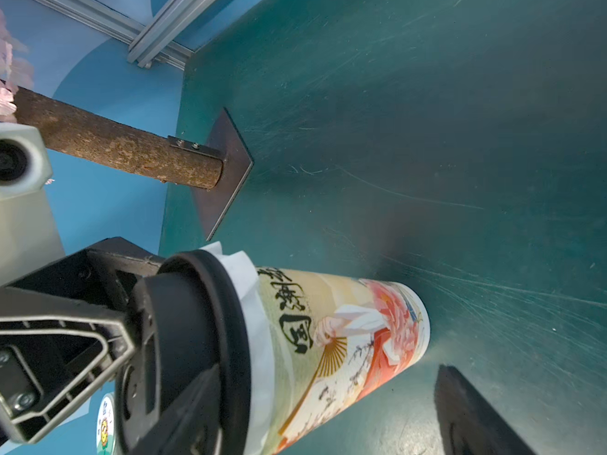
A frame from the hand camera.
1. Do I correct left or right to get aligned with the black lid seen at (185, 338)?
left
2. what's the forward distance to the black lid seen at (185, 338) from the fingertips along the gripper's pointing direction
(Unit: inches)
about 0.4 in
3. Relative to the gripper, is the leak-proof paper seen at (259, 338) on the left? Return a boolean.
true
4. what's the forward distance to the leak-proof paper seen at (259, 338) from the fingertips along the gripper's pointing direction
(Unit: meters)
about 0.019 m
